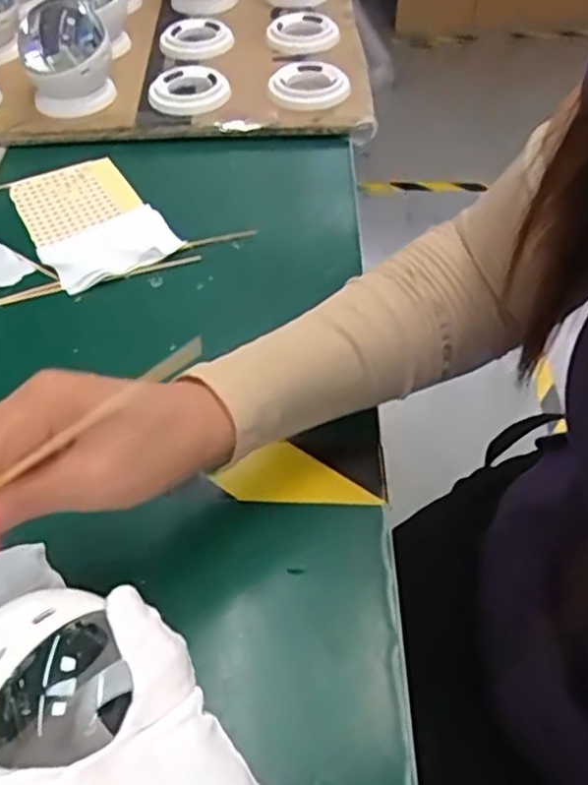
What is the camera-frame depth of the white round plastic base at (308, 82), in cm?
61.9
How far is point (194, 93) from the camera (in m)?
0.620
